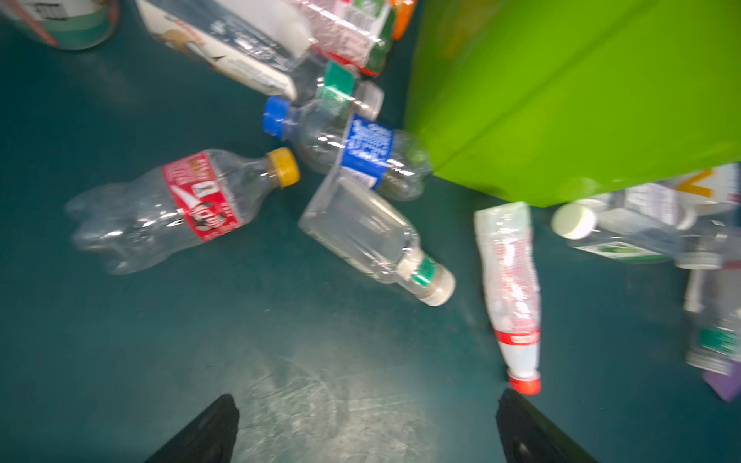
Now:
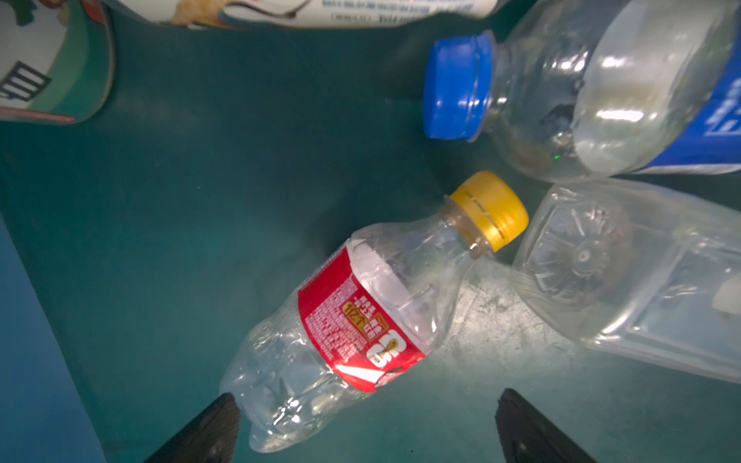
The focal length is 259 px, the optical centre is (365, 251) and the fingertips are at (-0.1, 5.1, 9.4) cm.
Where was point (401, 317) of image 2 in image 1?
[220, 178]
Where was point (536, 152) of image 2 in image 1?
[305, 149]
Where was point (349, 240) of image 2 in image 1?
[207, 148]
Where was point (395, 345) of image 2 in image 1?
[210, 188]
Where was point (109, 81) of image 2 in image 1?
[95, 43]
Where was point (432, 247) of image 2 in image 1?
[250, 165]
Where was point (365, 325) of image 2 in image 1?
[198, 173]
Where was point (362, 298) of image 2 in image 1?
[202, 160]
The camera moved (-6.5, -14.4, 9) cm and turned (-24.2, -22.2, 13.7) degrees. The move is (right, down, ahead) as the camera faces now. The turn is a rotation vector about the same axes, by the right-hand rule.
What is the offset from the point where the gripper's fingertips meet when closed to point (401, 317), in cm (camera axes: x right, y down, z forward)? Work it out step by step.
In image 1: (220, 178)
Lens distortion: small
Without the rotation = (220, 178) rotated by (24.2, 22.2, -13.7) degrees = (292, 89)
Parallax in y = 89 − 317 = -228 px
Pixels from centre = 89 − 251 = -162 px
Depth = (focal length × move down − pixels from centre × move ahead) / parallax = (259 × (-14.4) − (-162) × 9) / (-228) = (-3729.6 − (-1458)) / (-228) = -2271.6 / (-228) = 10.0 cm
Right of the camera ≈ 1.4 cm
Down from the camera ≈ 2.3 cm
From the fingertips = (right, down, depth) − fingertips = (1.4, 2.3, 10.0) − (-0.1, 5.1, 9.4) = (1.5, -2.8, 0.6) cm
If I closed now, would that point be between the fingertips? no
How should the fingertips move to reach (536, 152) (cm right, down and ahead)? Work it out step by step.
In image 1: (305, 149)
Lens distortion: small
Without the rotation = (305, 149) rotated by (24.2, 22.2, -13.7) degrees = (361, 6)
Parallax in x = 361 − 536 = -175 px
Pixels from centre = 361 − 365 = -4 px
Depth = (focal length × move right − pixels from centre × move ahead) / parallax = (259 × (-6.5) − (-4) × 9) / (-175) = (-1683.5 − (-36)) / (-175) = -1647.5 / (-175) = 9.4 cm
Right of the camera ≈ 6.2 cm
Down from the camera ≈ -3.4 cm
From the fingertips = (right, down, depth) − fingertips = (6.2, -3.4, 9.4) − (-0.1, 5.1, 9.4) = (6.3, -8.5, 0.0) cm
If I closed now, would that point be between the fingertips? no
